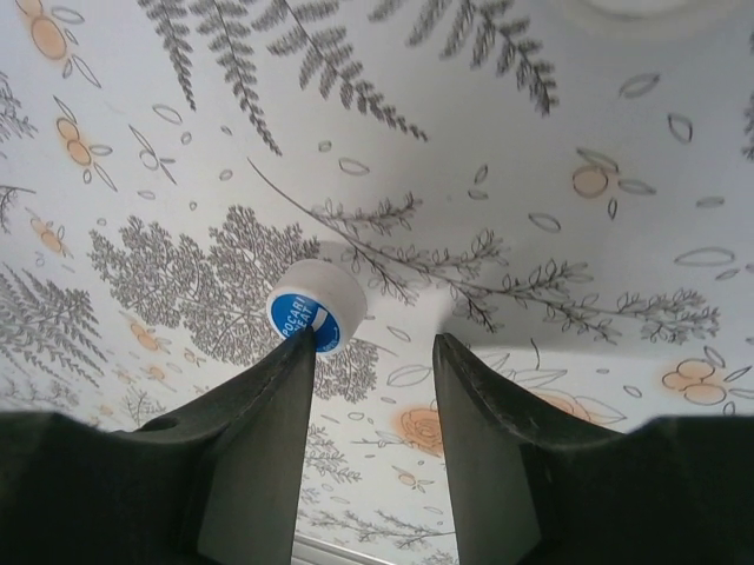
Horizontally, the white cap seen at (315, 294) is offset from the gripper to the left.
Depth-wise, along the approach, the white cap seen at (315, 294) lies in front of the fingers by 0.6 centimeters.
